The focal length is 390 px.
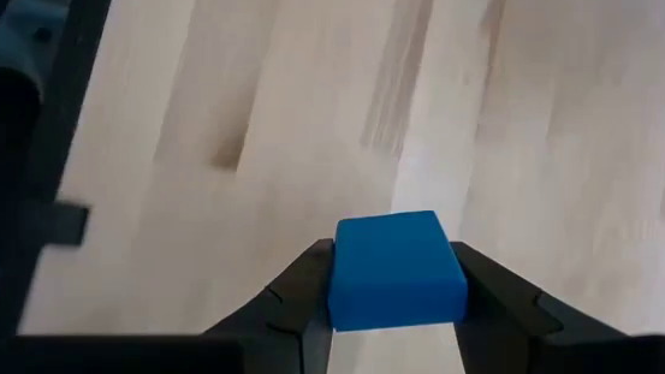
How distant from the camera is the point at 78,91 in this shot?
0.225m

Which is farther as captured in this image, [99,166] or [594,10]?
[594,10]

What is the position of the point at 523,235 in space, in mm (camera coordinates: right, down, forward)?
(122, 31, 243)

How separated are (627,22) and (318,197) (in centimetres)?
24.3

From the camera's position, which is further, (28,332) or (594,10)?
(594,10)

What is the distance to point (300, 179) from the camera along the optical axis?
9.16 inches

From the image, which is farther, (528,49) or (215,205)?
(528,49)

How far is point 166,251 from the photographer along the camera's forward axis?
0.224 m

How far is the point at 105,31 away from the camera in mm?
227

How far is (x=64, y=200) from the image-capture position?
221 mm

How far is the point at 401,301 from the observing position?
0.080 m

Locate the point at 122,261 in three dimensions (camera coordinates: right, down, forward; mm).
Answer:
(-116, 41, 222)

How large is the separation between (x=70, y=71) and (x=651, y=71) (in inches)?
14.46

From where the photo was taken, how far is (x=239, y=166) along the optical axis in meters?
0.230

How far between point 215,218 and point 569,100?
0.777 feet

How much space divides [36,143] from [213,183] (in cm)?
9.7

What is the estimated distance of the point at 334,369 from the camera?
0.229 metres
